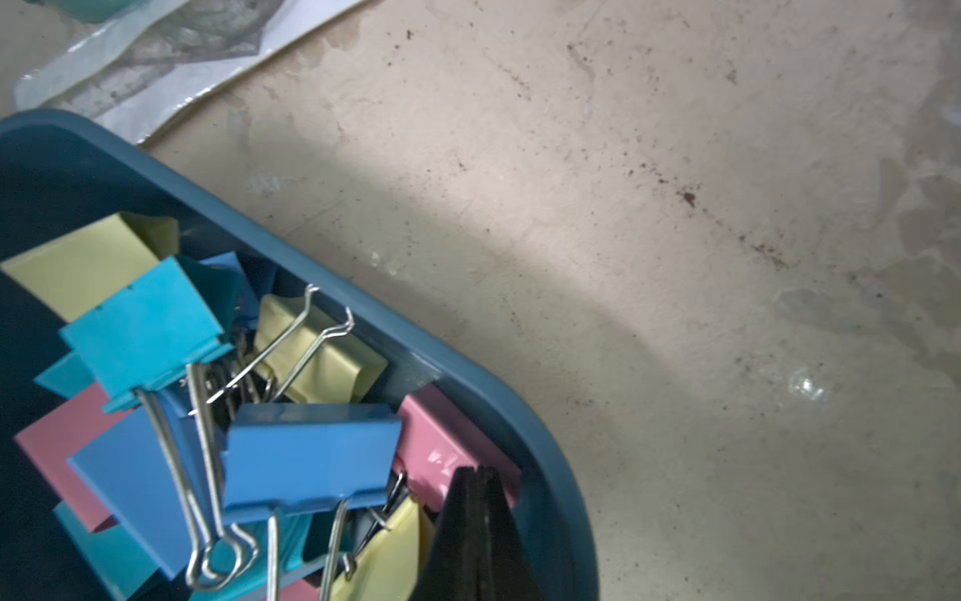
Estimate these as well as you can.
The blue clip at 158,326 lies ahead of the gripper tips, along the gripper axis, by 1.4 inches.
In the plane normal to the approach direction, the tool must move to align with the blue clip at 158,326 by 4.3 inches to the left and 1.1 inches up.
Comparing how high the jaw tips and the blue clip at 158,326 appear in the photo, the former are lower.
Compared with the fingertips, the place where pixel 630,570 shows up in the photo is lower.
